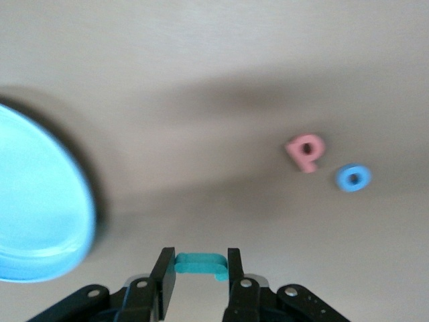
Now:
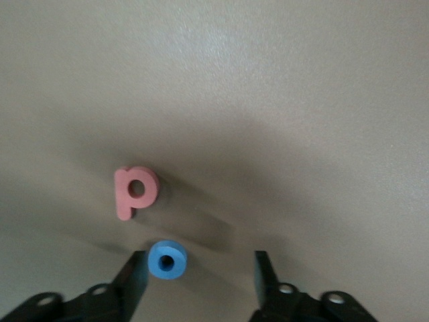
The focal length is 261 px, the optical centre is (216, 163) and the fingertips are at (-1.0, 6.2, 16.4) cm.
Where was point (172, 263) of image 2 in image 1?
[358, 177]
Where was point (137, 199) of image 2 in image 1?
[312, 154]
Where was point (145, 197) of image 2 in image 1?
[317, 151]
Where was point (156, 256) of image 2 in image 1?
[346, 179]
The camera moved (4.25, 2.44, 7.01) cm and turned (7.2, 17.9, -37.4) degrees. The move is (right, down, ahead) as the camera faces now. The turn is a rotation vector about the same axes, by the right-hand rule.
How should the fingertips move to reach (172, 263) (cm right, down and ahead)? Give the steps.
In image 1: (358, 177)
Lens distortion: small
Without the rotation = (358, 177) rotated by (-7.2, -17.9, 37.4) degrees = (229, 259)
Shift in x = 229 - 172 = 57 px
Pixels from centre = 229 - 216 = 13 px
Depth = (focal length × move right - pixels from centre × move ahead) / shift = (261 × 4.25 - 13 × 7.01) / 57 = (1109.25 - 91.13) / 57 = 1018.12 / 57 = 17.9 cm
Right of the camera = (x - centre x) × depth / focal length = (172 - 216) × 17.9 / 261 = -3.0 cm
Down from the camera = (y - centre y) × depth / focal length = (263 - 163) × 17.9 / 261 = 6.9 cm
From the fingertips = (right, down, depth) - fingertips = (-3.0, 6.9, 17.9) - (-1.0, 6.2, 16.4) = (-2.0, 0.7, 1.5) cm
Between the fingers? maybe
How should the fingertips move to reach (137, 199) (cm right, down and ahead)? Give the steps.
In image 1: (312, 154)
Lens distortion: small
Without the rotation = (312, 154) rotated by (-7.2, -17.9, 37.4) degrees = (209, 217)
Shift in x = 209 - 137 = 72 px
Pixels from centre = 209 - 216 = -7 px
Depth = (focal length × move right - pixels from centre × move ahead) / shift = (261 × 4.25 - (-7) × 7.01) / 72 = (1109.25 - (-49.07)) / 72 = 1158.32 / 72 = 16.1 cm
Right of the camera = (x - centre x) × depth / focal length = (137 - 216) × 16.1 / 261 = -4.9 cm
Down from the camera = (y - centre y) × depth / focal length = (199 - 163) × 16.1 / 261 = 2.2 cm
From the fingertips = (right, down, depth) - fingertips = (-4.9, 2.2, 16.1) - (-1.0, 6.2, 16.4) = (-3.9, -4.0, -0.3) cm
Between the fingers? no
